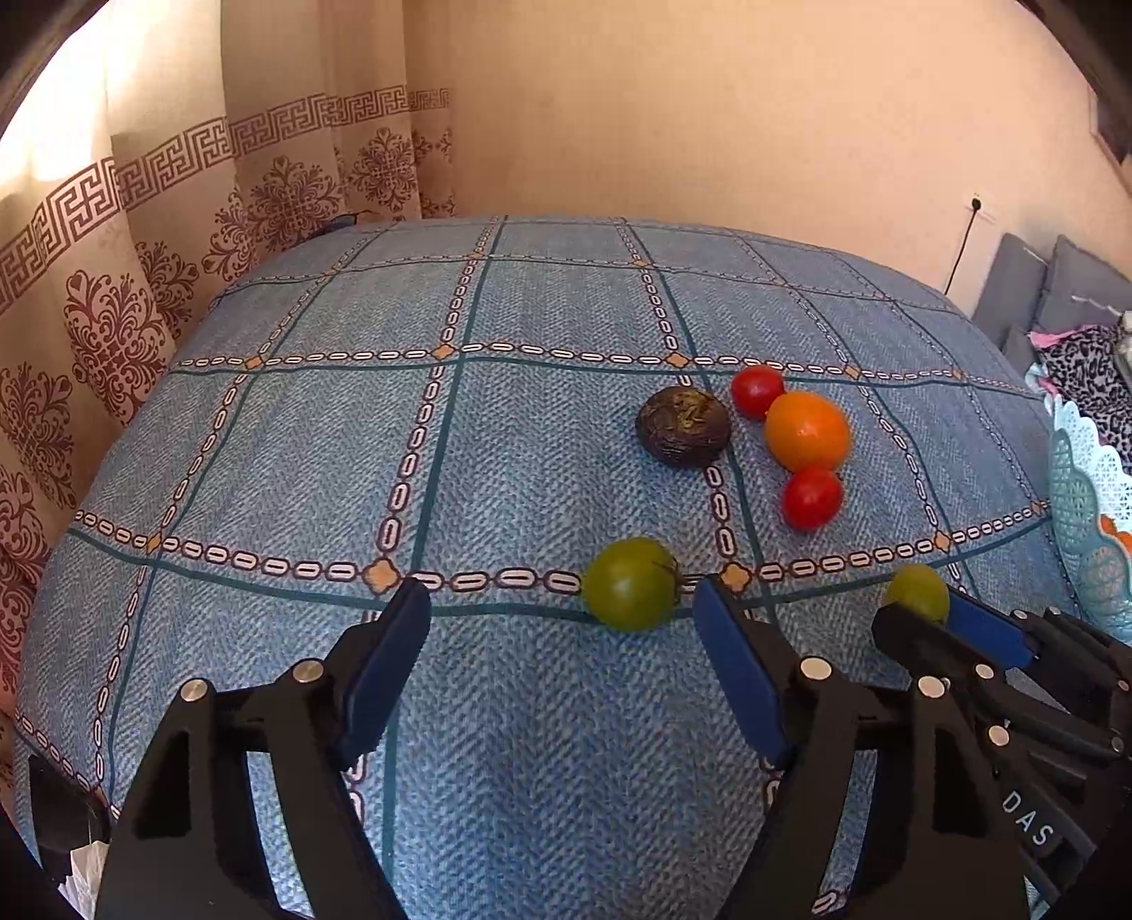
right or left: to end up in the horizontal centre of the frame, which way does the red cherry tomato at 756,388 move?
left
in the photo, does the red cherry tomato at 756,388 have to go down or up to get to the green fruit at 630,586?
down
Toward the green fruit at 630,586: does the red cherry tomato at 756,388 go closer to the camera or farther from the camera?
closer
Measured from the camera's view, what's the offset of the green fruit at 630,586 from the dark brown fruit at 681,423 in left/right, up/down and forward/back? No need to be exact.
28 millimeters left, 51 millimeters down, 50 millimeters back
